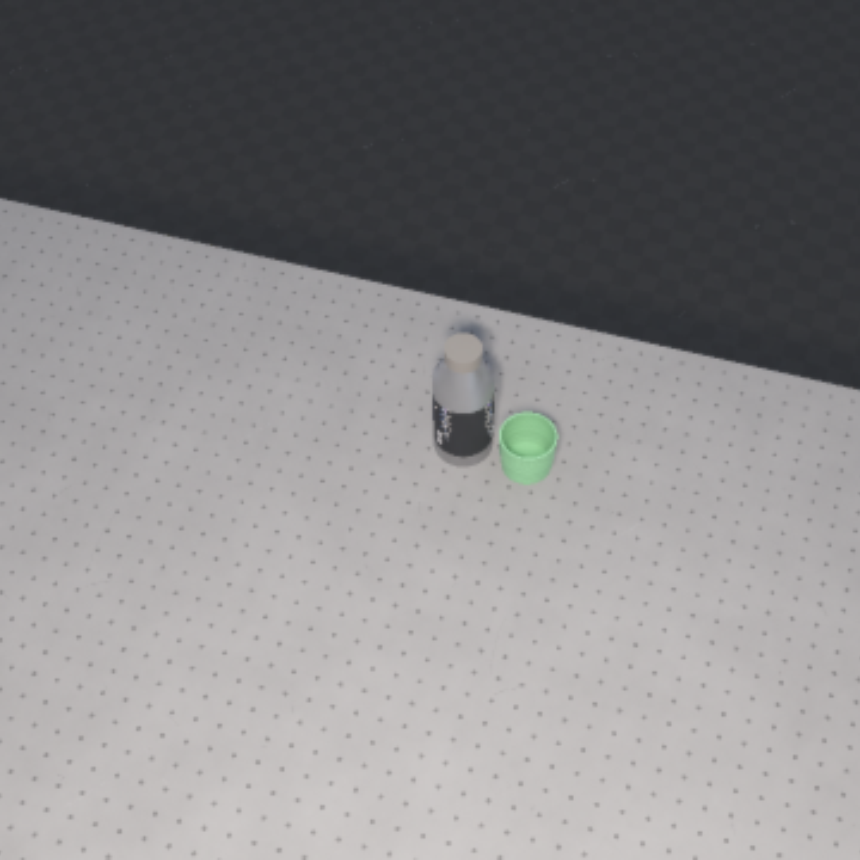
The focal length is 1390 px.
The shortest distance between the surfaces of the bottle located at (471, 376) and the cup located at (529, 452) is 0.3 inches.
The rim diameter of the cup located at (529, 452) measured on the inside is 1.7 inches.
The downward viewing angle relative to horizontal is 55°.
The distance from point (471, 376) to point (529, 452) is 4.6 inches.
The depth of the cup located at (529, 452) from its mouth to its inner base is 1.5 inches.
